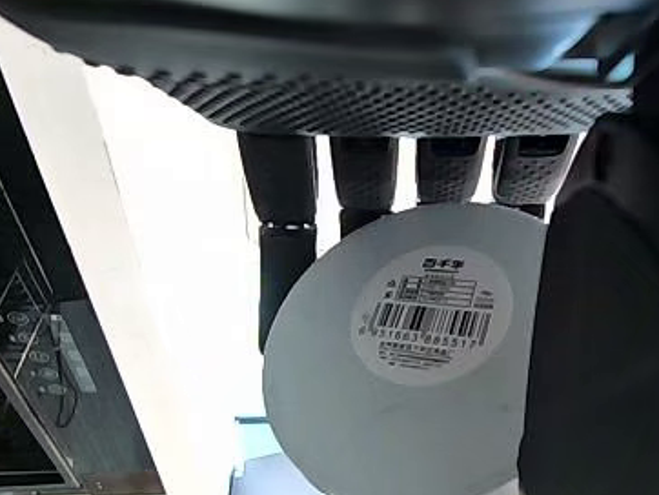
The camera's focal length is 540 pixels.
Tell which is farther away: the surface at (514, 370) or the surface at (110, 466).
surface at (110, 466)
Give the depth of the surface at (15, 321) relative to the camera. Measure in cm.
46.4
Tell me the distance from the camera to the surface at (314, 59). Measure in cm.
6.0
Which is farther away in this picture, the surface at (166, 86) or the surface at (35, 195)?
surface at (35, 195)
